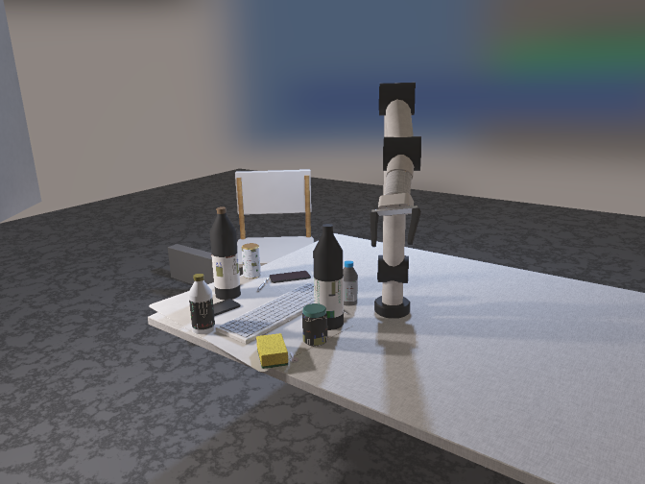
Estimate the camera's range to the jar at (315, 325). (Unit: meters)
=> 1.44 meters
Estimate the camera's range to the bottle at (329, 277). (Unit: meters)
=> 1.50 meters
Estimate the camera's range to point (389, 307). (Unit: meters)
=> 1.62 meters
